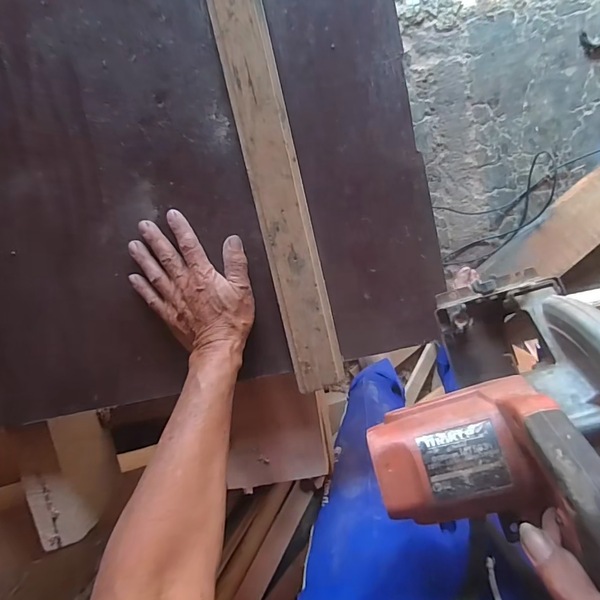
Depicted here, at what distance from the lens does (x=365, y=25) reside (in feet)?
1.306

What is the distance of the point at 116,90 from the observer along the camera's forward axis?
0.440 metres

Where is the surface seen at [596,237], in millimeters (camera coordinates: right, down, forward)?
(781, -168, 983)

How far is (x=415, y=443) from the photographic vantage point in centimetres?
31.8

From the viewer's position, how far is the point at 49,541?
593mm

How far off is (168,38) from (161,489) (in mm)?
454

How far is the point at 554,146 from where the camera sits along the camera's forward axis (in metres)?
1.006

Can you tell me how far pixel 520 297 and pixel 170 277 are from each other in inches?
14.59

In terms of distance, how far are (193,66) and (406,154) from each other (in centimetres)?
25.7

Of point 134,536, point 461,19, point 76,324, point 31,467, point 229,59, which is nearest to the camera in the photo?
point 134,536

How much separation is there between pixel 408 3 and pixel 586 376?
110.5 centimetres

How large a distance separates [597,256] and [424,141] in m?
0.560

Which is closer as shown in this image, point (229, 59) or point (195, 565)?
point (195, 565)

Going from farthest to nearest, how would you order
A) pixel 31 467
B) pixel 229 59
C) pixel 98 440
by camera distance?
pixel 98 440 > pixel 31 467 > pixel 229 59

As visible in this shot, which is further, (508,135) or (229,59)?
(508,135)

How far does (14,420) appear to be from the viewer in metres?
0.538

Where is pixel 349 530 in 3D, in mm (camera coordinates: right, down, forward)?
(62, 282, 496)

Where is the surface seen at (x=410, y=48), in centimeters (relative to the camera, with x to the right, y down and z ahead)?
(30.4, -69.3, 101.9)

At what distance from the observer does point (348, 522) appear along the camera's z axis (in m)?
0.505

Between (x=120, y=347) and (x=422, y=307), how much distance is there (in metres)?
0.367

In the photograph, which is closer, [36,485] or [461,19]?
[36,485]

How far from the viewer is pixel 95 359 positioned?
1.638ft

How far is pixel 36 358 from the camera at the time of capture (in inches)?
20.36
